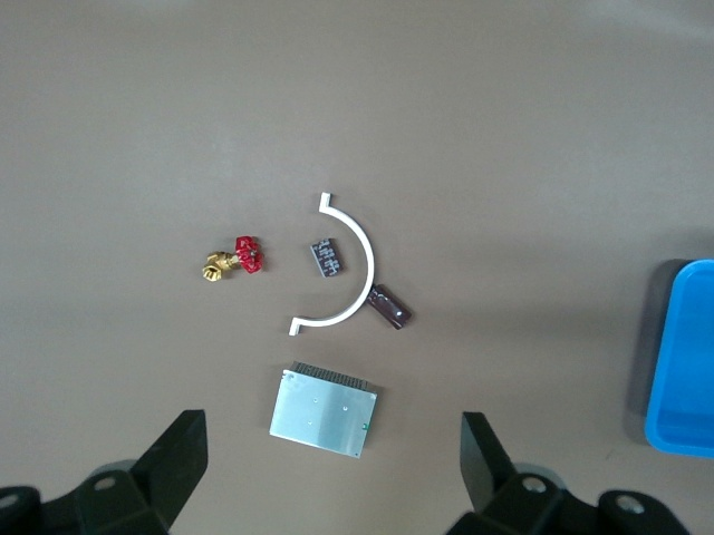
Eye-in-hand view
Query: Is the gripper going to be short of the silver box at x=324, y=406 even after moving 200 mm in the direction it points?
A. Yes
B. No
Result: A.
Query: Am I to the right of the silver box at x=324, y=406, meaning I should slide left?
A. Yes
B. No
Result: A.
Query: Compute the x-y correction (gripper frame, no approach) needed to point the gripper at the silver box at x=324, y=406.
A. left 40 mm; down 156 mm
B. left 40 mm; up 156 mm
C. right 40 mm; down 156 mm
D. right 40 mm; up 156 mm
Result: A.
